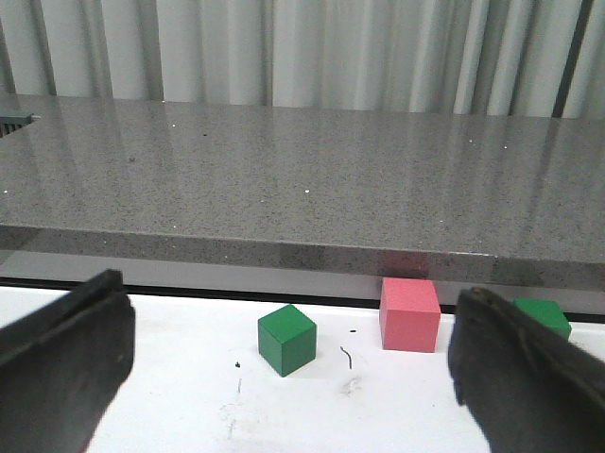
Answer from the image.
camera depth of the red block (inches): 20.4
breadth of the green cube near (286, 332) (inches): 2.8
